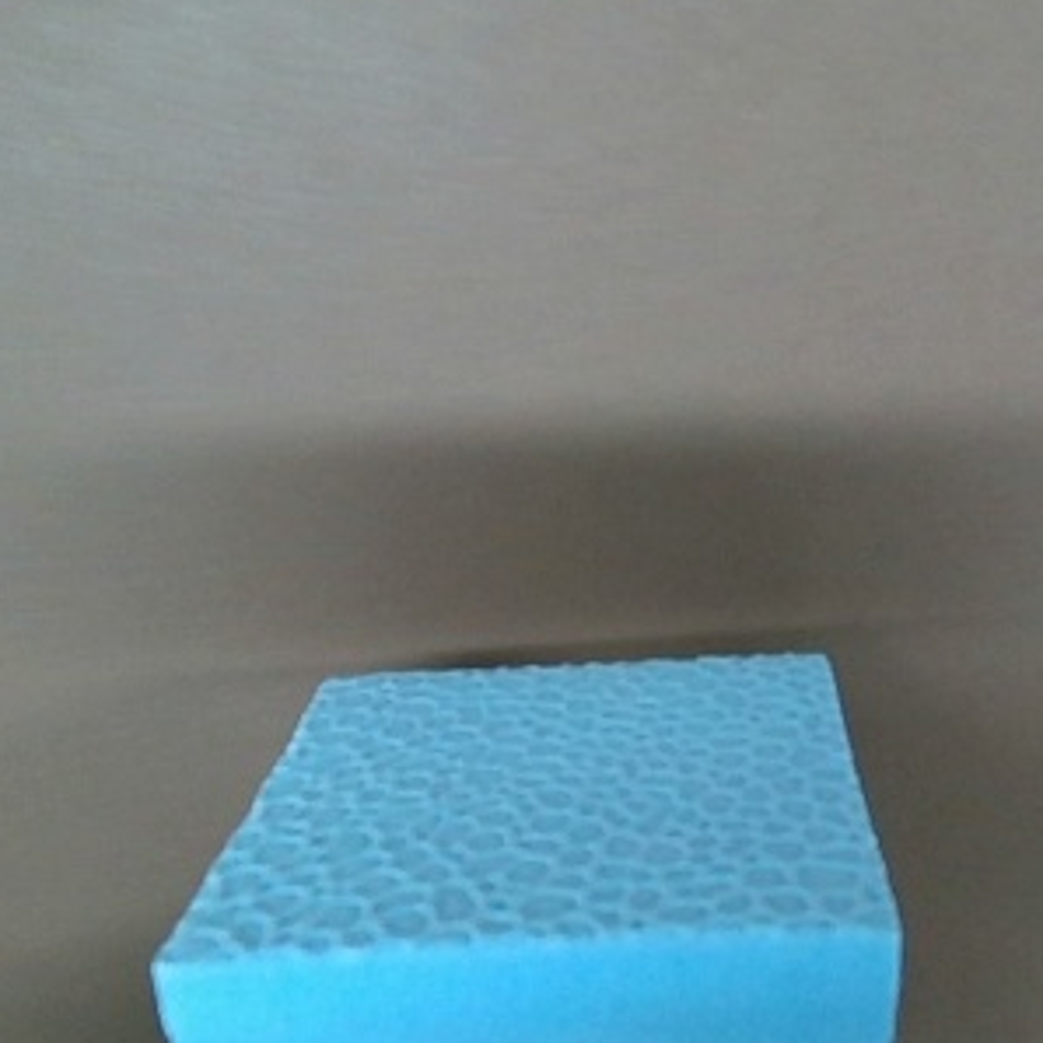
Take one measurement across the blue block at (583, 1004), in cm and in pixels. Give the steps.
Actual span ≈ 5.7 cm
Edge pixels: (162, 1004), (894, 1004)
Span in pixels = 894 - 162 = 732 px
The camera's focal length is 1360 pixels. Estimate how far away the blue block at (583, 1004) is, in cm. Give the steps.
Depth = focal length · actual span / span in pixels = 1360 · 5.7 / 732 = 10.6 cm
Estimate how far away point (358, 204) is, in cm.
17.2
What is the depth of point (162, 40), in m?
0.165
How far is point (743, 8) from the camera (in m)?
0.173
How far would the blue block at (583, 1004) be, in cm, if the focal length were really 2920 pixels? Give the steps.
Depth = focal length · actual span / span in pixels = 2920 · 5.7 / 732 = 22.7 cm
